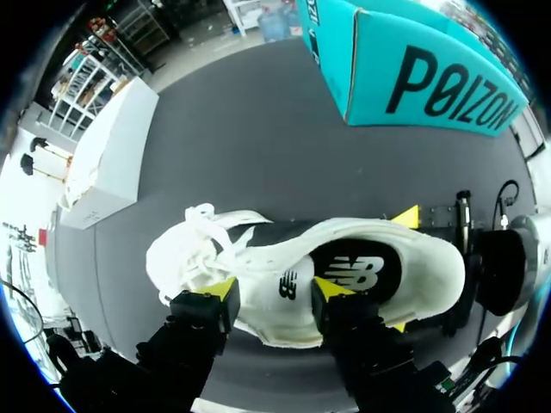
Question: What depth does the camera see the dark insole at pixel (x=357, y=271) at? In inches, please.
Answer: About 5.4 inches from the camera.

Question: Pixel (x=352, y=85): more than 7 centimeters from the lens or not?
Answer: yes

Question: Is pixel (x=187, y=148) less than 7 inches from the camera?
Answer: no

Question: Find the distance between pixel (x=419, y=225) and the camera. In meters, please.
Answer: Maybe 0.123 meters.

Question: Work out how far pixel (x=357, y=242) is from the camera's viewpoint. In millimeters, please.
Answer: Depth: 143 millimeters.

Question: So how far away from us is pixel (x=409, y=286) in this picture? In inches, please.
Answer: Approximately 4.3 inches.

